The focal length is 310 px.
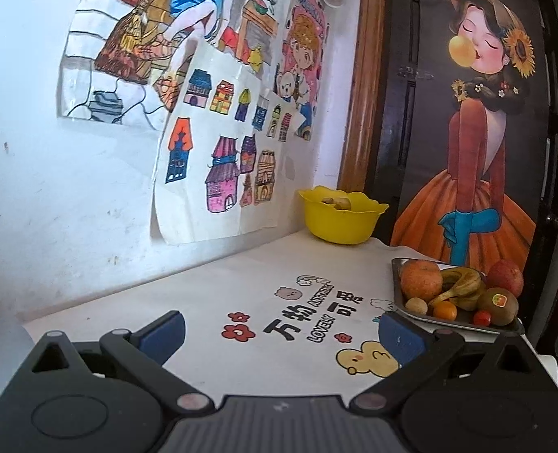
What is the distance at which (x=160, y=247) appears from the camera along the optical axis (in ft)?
1.171

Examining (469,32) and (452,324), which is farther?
(469,32)

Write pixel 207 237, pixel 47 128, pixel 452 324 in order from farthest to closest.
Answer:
1. pixel 207 237
2. pixel 452 324
3. pixel 47 128

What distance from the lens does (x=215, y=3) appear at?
32.0 centimetres

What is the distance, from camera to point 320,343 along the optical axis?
27.9cm

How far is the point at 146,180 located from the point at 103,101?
106 mm

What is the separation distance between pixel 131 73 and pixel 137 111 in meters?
0.042

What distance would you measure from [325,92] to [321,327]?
2.299ft

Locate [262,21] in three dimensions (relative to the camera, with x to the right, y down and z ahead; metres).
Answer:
(-0.029, -0.352, 0.434)

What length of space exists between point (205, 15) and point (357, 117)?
0.579 meters

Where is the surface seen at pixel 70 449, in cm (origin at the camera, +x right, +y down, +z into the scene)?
(-4.0, 4.2, 3.5)

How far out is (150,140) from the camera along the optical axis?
30.5 cm

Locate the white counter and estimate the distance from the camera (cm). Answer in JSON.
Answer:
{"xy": [207, 284], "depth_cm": 37.3}

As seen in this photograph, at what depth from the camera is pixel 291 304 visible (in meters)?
0.358

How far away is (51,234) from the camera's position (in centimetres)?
21.5

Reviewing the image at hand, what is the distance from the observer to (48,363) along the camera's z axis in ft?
0.210

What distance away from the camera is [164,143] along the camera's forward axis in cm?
32.5

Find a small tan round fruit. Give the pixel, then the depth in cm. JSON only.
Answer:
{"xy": [416, 306], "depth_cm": 35.4}

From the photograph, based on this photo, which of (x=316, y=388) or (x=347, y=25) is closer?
(x=316, y=388)
